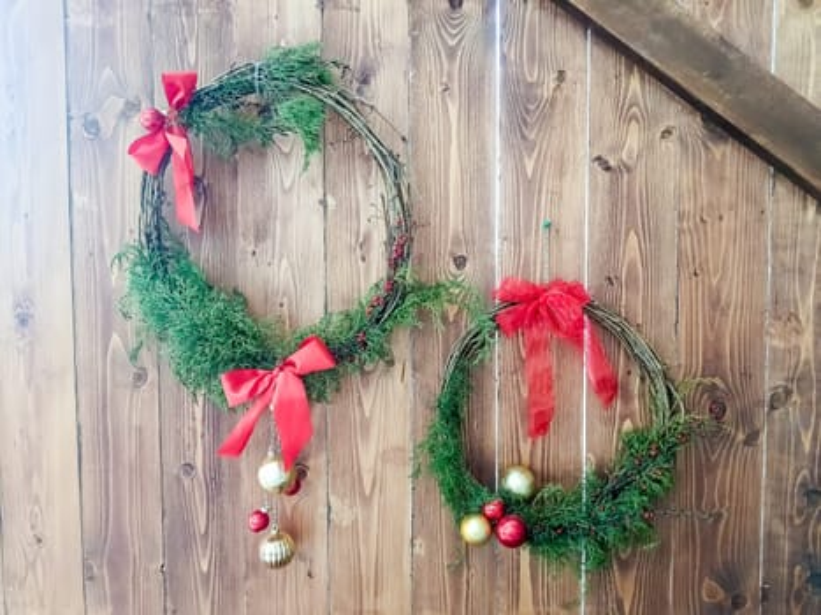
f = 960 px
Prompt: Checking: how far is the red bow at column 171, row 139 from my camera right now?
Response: approximately 103.6 cm

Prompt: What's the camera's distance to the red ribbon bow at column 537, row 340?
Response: approximately 105.8 cm

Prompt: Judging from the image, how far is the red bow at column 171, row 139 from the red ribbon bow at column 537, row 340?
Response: approximately 45.5 cm

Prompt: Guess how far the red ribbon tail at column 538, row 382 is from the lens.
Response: approximately 105.9 cm

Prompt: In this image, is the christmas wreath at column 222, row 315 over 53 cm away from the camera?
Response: yes

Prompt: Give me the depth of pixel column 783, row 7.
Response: approximately 106.3 cm

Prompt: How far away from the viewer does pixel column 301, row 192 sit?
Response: approximately 109.4 cm

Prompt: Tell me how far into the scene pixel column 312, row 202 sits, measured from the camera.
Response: approximately 109.4 cm

